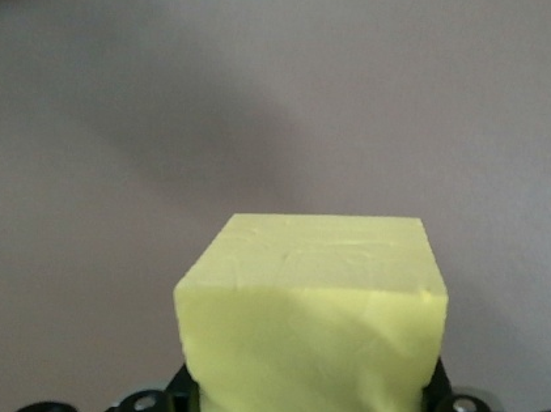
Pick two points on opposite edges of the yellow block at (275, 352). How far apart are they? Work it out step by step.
Actual size ~ 6.2 cm
Endpoints: (185, 352), (439, 352)
Apparent size = 439 - 185 = 254 px
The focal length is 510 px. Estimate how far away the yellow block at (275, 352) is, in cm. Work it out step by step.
Depth = focal length * actual size / apparent size = 510 * 6.2 / 254 = 12.4 cm
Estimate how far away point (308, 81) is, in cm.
31.0
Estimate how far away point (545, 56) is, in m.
0.306
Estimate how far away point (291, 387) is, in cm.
12.7
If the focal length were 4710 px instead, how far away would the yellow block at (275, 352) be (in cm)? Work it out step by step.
Depth = focal length * actual size / apparent size = 4710 * 6.2 / 254 = 115.0 cm
